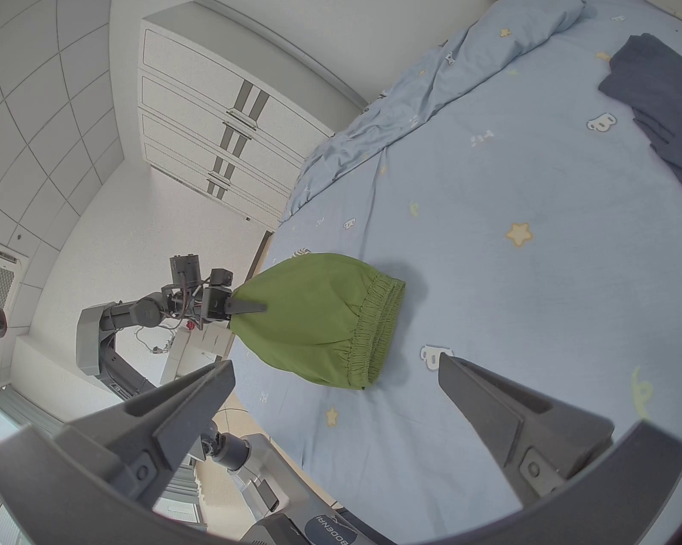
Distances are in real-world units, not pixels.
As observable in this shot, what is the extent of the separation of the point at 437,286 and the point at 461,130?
0.363 meters

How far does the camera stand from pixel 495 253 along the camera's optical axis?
26.8 centimetres

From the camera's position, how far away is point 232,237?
10.683ft

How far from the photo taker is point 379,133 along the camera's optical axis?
25.96 inches

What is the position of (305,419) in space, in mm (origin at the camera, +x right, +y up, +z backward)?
(-70, -310, -417)

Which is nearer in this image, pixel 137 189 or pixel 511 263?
pixel 511 263

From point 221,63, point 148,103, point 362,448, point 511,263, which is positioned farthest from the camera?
point 148,103

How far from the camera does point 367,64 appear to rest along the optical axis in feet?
3.724

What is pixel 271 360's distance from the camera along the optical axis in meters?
0.337

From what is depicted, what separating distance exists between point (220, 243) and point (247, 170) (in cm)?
189.1

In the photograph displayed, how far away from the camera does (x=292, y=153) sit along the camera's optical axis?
1433 mm

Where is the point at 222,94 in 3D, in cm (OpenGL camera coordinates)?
(-75.3, 112.4, -102.9)

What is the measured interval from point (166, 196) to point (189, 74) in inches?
98.84

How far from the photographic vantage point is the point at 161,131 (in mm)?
1317

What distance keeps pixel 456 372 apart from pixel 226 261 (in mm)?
3613

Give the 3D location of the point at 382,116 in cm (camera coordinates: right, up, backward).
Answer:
(14.6, 52.2, -63.6)

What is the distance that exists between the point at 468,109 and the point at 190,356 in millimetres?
3694

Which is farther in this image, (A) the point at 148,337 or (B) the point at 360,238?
(A) the point at 148,337

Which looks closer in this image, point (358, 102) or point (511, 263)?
point (511, 263)

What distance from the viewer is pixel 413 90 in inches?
21.58

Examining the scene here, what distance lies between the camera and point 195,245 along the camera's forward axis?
9.648 feet

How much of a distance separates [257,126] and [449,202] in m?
1.441

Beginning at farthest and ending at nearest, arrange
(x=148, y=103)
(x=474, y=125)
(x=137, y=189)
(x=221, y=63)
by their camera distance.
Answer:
(x=137, y=189)
(x=148, y=103)
(x=221, y=63)
(x=474, y=125)
